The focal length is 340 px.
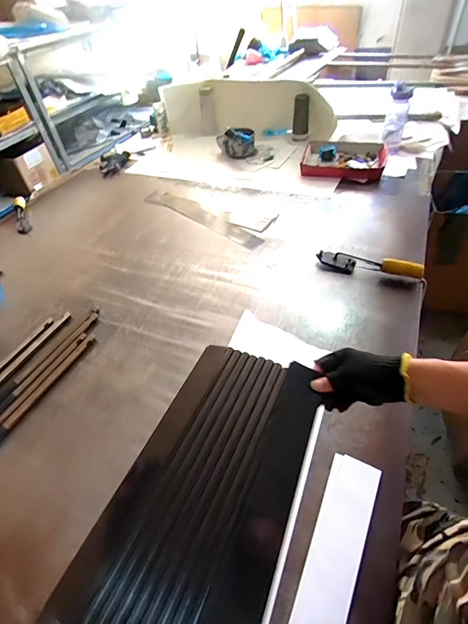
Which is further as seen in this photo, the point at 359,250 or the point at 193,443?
the point at 359,250

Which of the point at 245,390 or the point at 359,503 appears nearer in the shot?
the point at 359,503

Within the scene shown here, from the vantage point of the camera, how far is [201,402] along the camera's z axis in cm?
71.0

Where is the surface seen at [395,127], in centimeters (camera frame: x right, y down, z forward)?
(70.9, -80.8, 147.8)

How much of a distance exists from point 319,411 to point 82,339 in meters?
0.599

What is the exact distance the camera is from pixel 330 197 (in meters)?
1.260

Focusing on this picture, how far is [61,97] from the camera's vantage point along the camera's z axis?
2.248 meters

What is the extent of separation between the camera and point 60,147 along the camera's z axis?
2219mm

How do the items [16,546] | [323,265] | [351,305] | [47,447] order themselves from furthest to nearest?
[323,265] > [351,305] > [47,447] > [16,546]

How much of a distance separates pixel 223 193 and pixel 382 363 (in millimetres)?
1015

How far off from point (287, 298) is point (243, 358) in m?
0.231

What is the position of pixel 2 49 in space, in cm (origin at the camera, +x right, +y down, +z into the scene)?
(-119.3, -135.1, 173.8)

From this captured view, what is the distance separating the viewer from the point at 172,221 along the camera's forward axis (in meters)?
1.198

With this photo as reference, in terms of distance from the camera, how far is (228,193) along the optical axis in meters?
1.308

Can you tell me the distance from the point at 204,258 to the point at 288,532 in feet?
2.417

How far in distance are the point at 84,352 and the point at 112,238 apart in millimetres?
483

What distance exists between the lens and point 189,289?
3.069 feet

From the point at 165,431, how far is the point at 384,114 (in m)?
1.697

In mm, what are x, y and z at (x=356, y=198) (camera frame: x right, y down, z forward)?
(437, -406, 1206)

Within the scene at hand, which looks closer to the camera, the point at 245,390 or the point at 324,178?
the point at 245,390

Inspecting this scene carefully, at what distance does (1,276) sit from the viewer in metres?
1.053

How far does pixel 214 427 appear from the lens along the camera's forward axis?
0.688 meters

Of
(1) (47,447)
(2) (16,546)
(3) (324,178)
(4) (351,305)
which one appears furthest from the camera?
(3) (324,178)
